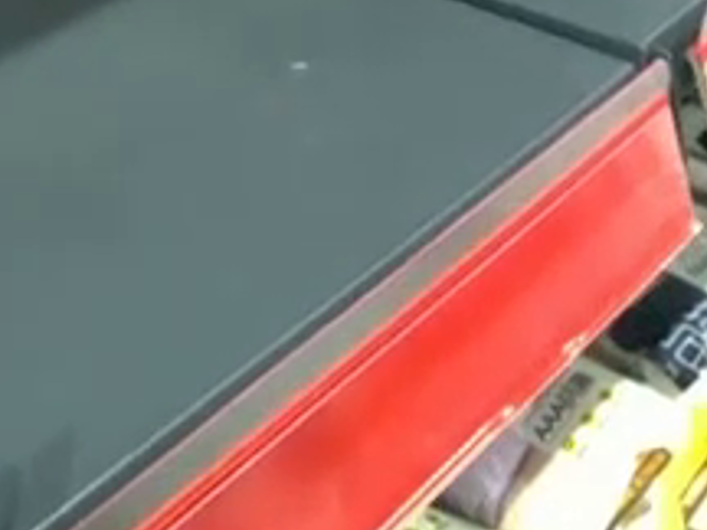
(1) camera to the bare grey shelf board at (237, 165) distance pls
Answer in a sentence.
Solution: The z-distance from the camera to the bare grey shelf board at (237, 165) is 0.270 meters.
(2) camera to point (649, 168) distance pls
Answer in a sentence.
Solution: The z-distance from the camera to point (649, 168) is 0.290 meters.
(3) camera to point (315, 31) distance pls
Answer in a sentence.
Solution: The z-distance from the camera to point (315, 31) is 0.319 meters.
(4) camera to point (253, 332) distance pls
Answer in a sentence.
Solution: The z-distance from the camera to point (253, 332) is 0.224 meters.
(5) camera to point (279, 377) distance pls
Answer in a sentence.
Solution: The z-distance from the camera to point (279, 377) is 0.215 meters.
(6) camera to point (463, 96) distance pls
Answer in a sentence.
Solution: The z-distance from the camera to point (463, 96) is 0.288 meters.
